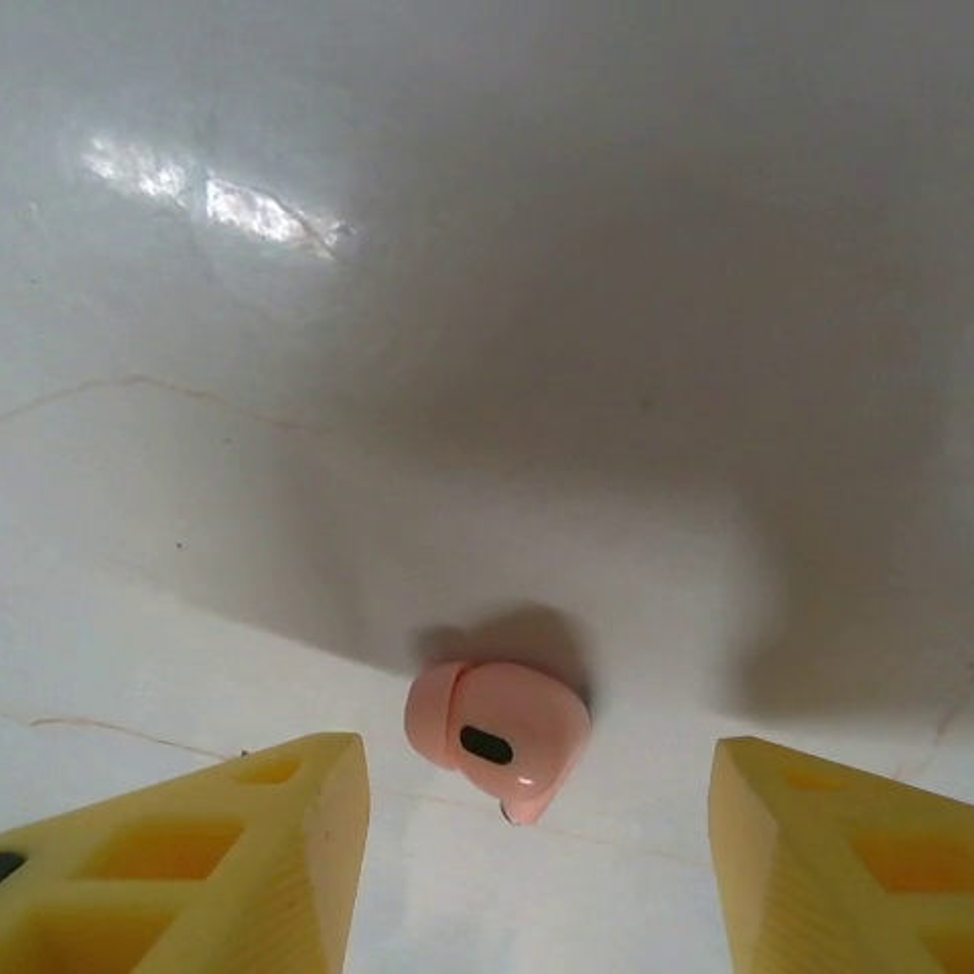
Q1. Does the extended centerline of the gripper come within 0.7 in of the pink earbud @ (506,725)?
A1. Yep.

